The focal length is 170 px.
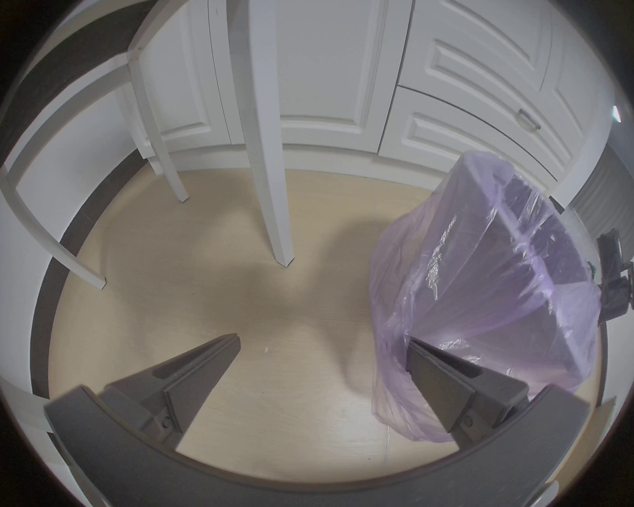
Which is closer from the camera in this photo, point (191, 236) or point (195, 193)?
point (191, 236)

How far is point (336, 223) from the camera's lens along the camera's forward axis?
1.221ft

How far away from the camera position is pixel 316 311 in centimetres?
26.8

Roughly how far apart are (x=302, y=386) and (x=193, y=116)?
0.648 meters

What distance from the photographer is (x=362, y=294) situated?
0.288m

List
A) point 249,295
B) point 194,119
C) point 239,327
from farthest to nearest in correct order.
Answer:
point 194,119 > point 249,295 > point 239,327

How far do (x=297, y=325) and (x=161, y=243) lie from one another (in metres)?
0.373

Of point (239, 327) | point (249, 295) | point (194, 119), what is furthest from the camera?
point (194, 119)

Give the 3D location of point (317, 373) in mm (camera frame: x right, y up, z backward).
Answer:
(1, -173, -217)

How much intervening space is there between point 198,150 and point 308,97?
37.0cm

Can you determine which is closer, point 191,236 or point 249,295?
point 249,295

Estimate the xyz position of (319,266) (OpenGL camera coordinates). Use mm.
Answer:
(5, -23, -313)

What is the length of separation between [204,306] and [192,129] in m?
0.480

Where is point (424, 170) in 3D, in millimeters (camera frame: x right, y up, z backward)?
(317, 244, -420)

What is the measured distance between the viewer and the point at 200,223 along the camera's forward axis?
1.169ft

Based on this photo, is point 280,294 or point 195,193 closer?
point 280,294

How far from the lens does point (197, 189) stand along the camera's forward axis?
426 millimetres

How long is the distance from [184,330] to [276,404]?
19.2cm

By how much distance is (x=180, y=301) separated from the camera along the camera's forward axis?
0.256m

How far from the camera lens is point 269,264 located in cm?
31.0

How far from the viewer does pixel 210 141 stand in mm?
384

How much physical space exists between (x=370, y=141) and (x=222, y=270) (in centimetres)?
45.1

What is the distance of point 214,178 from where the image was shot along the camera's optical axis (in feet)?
1.484
